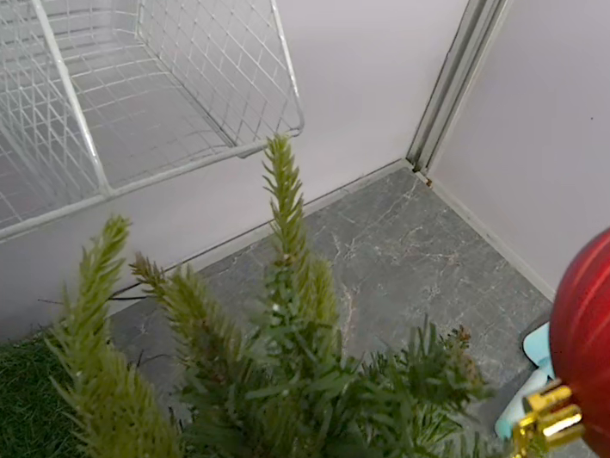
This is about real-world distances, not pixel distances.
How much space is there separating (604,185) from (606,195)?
0.01 meters

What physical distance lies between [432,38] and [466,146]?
162 mm

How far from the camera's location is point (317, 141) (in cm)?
67.1

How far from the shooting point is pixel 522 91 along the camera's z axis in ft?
2.26

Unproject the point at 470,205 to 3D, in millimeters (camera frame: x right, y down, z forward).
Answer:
(244, -32, 810)

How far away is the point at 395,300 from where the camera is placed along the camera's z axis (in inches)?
25.62

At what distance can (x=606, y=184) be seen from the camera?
63.7 centimetres

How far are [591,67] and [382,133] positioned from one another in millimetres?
271

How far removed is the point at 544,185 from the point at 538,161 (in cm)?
3.1

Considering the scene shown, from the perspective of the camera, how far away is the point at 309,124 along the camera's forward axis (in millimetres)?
639

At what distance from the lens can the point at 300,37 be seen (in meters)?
0.54

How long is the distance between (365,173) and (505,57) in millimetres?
235

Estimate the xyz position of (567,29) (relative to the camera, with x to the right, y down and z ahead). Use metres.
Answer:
(0.303, -0.216, 0.617)

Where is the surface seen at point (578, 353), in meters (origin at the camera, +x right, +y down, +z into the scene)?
(0.053, 0.023, 0.104)

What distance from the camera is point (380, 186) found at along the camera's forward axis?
0.77 metres

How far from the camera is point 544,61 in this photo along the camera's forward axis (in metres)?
0.65

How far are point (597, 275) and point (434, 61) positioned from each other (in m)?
0.66

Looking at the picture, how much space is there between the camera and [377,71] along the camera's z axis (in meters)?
0.66
